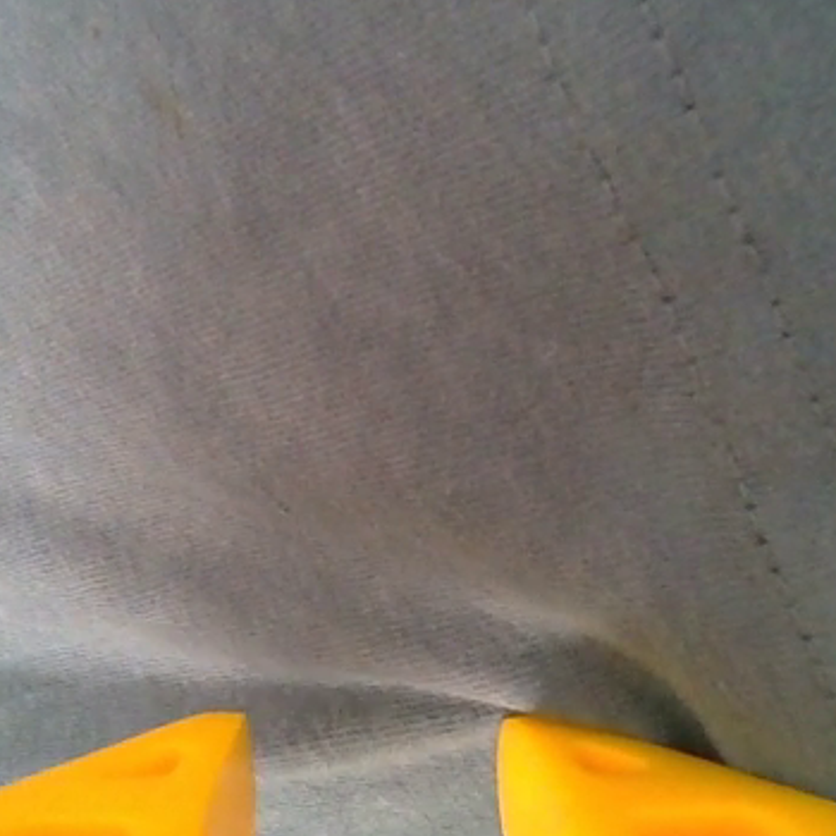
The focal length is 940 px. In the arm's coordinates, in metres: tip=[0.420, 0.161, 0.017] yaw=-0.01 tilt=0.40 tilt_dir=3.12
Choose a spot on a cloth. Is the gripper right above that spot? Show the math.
Cloth: pixel (378, 294)
Going straight down, the gripper lands at: (392, 735)
Error right in the picture ~ -0.001 m
Error up in the picture ~ 0.047 m
Picture right, in the arm's axes = (cos(yaw), sin(yaw)) = (cos(-0.01), sin(-0.01)) = (1.000, -0.010)
Picture up, in the arm's axes = (-sin(yaw), cos(yaw)) = (0.010, 1.000)
Move = error right * picture right + error up * picture up = -0.001 * (1.000, -0.010) + 0.047 * (0.010, 1.000) = (-0.001, 0.047) m
Target = tip + move = (0.420, 0.161) + (-0.001, 0.047) = (0.419, 0.208) m
Length of the move = sqrt((-0.001)**2 + 0.047**2) = 0.047 m
Lined up (within 0.02 m)? 0.047 >= 0.02, so no
